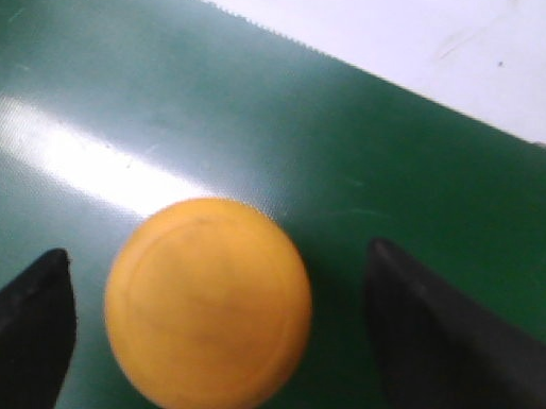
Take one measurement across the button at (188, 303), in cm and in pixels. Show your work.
True size ≈ 4.4 cm
Edge pixels: (105, 303), (311, 303)
Size in the image = 311 - 105 = 206 px
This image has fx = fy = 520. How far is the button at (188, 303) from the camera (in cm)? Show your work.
Depth = focal length * true size / size in the image = 520 * 4.4 / 206 = 11.1 cm
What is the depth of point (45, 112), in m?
0.175
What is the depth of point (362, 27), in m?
0.251
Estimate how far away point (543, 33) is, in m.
0.248
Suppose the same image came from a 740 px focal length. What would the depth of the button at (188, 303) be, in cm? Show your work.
Depth = focal length * true size / size in the image = 740 * 4.4 / 206 = 15.8 cm
